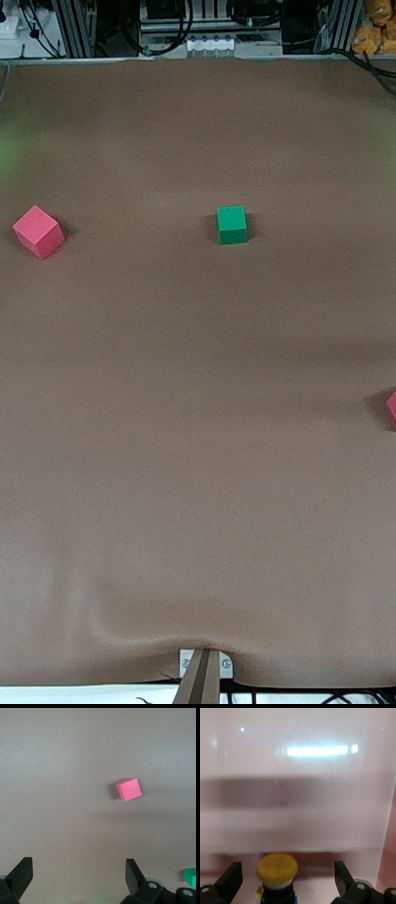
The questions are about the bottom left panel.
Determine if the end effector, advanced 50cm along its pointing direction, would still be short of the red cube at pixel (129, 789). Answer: no
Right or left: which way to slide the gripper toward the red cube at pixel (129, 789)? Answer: right
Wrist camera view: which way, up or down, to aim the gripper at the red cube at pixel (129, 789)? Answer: up
